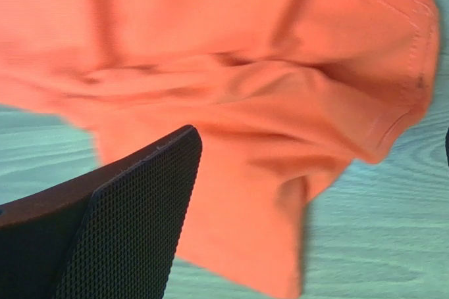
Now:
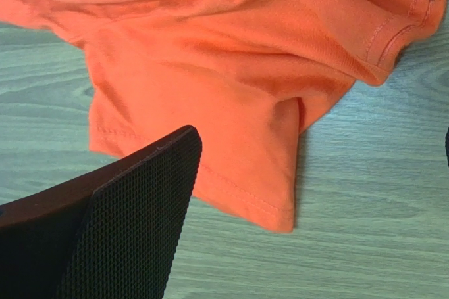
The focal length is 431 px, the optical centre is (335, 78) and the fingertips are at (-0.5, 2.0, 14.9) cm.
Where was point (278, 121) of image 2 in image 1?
[284, 197]
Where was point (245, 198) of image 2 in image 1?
[254, 268]
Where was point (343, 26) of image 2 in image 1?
[343, 114]
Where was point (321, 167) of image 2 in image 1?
[325, 236]
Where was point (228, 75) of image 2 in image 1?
[235, 157]
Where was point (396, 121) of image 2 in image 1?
[393, 193]
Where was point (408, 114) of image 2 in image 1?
[403, 186]
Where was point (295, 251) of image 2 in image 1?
out of view
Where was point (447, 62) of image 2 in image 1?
[436, 140]
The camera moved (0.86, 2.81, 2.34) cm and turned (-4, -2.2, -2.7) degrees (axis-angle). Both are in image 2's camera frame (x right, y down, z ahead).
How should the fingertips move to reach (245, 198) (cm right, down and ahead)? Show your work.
Match in image 1: (254, 268)
Lens distortion: small
Corrected for the turn = (254, 268) rotated by (4, 2.2, 2.7) degrees = (265, 229)
Shift in y = 229 - 198 = 31 px
Pixels from centre = 229 - 78 = 151 px
Depth = (focal length * move down - pixels from centre * move ahead) / shift = (431 * 2.81 - 151 * 2.34) / 31 = (1211.11 - 353.34) / 31 = 857.77 / 31 = 27.7 cm
Right of the camera = (x - centre x) * depth / focal length = (245 - 335) * 27.7 / 431 = -5.8 cm
Down from the camera = (y - centre y) * depth / focal length = (198 - 78) * 27.7 / 431 = 7.7 cm
Offset = (right, down, depth) - fingertips = (-5.8, 7.7, 27.7) - (-0.5, 2.0, 14.9) = (-5.3, 5.7, 12.8) cm
Between the fingers? no
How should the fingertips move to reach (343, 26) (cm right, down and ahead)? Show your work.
Match in image 1: (343, 114)
Lens distortion: small
Corrected for the turn = (343, 114) rotated by (4, 2.2, 2.7) degrees = (359, 85)
Shift in y = 85 - 26 = 59 px
Pixels from centre = 85 - 78 = 7 px
Depth = (focal length * move down - pixels from centre * move ahead) / shift = (431 * 2.81 - 7 * 2.34) / 59 = (1211.11 - 16.38) / 59 = 1194.73 / 59 = 20.2 cm
Right of the camera = (x - centre x) * depth / focal length = (343 - 335) * 20.2 / 431 = 0.4 cm
Down from the camera = (y - centre y) * depth / focal length = (26 - 78) * 20.2 / 431 = -2.4 cm
Offset = (right, down, depth) - fingertips = (0.4, -2.4, 20.2) - (-0.5, 2.0, 14.9) = (0.9, -4.4, 5.3) cm
Between the fingers? no
